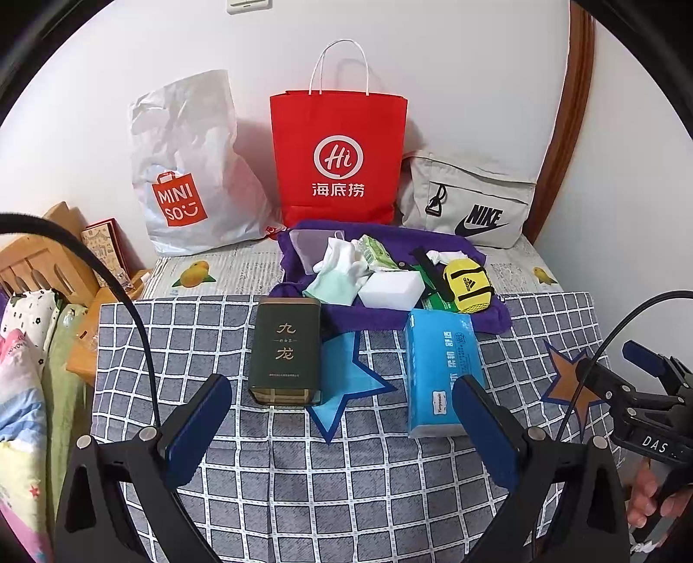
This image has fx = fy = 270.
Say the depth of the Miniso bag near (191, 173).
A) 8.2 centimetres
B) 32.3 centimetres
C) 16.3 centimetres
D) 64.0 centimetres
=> B)
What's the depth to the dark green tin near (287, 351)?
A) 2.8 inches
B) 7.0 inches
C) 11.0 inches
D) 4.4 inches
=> C)
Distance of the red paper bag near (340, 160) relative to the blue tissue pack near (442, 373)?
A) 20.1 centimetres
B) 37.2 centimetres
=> B)
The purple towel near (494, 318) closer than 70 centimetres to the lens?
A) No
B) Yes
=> B)
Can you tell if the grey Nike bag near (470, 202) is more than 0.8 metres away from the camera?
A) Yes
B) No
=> B)
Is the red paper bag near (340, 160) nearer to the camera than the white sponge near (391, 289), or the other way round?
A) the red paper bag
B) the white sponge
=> B)
